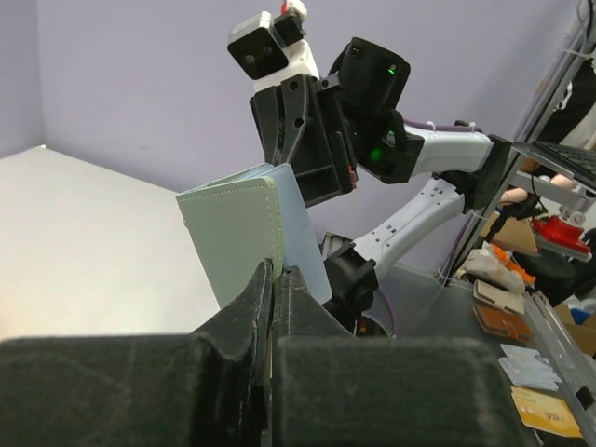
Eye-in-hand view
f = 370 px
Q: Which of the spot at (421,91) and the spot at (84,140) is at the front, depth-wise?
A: spot at (421,91)
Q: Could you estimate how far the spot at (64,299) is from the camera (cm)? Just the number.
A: 52.5
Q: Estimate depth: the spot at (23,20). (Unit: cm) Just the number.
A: 74.6
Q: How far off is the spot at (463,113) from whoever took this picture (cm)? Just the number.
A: 72.0
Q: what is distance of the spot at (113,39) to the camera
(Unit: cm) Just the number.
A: 76.9
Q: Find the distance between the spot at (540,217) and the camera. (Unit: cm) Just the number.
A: 134.7
